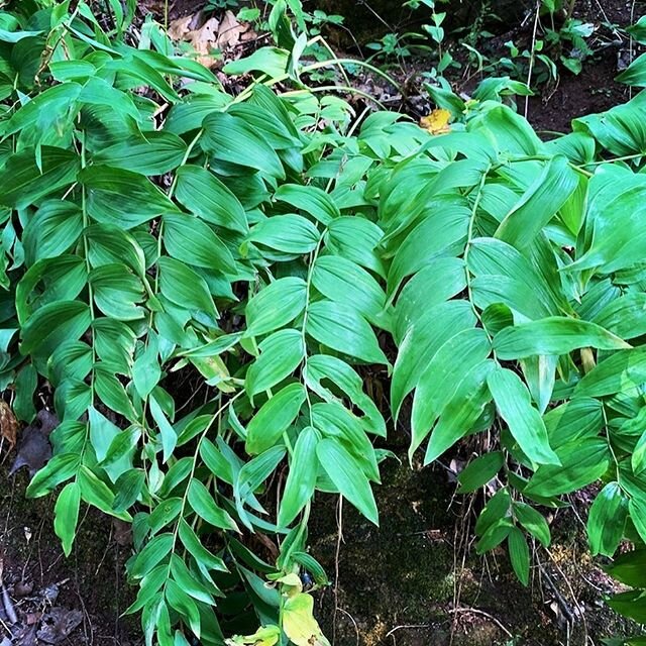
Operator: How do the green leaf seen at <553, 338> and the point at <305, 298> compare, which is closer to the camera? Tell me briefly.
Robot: The green leaf seen at <553, 338>, it seems.
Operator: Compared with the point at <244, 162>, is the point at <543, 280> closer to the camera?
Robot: yes
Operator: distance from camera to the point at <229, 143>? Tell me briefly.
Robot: Roughly 0.846 m.
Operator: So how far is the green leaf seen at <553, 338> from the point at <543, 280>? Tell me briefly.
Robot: About 0.071 m.
